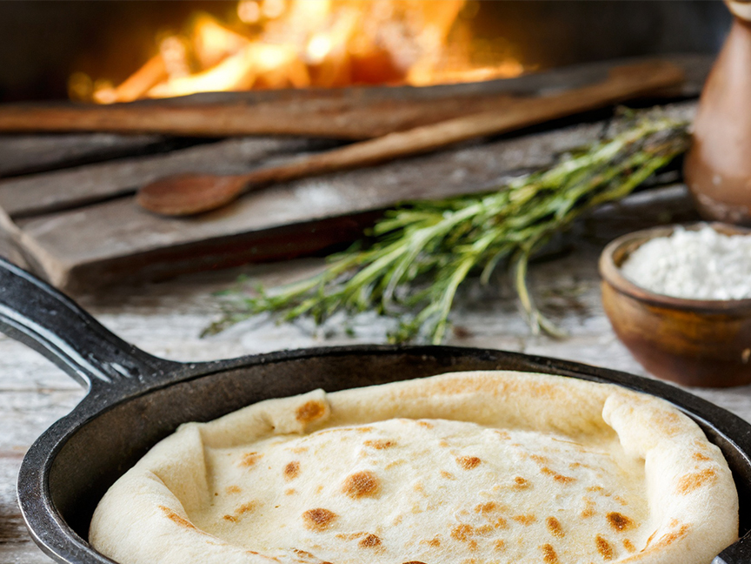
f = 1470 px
From the camera, how far is the wooden spoon @ (408, 143)?
=> Approx. 87.3 centimeters
The round flatbread @ (428, 502) and the rosemary sprig @ (469, 240): how much farther off is the second one?
=> Approx. 25.5 centimeters
What is the true 3D distance from the wooden bowl of flour @ (705, 323) to the rosemary sprig @ (469, 240)?
=> Approx. 16.0 centimeters
Is the camera closer to the spot at (326, 497) than to the wooden bowl of flour @ (705, 323)? Write 1 for yes and 0 for no.
=> 1
closer one? the spot at (14, 83) / the spot at (440, 500)
=> The spot at (440, 500)
Can you estimate how far the round flatbread @ (428, 502) is from the wooden spoon @ (408, 143)?
=> Approx. 40.5 centimeters
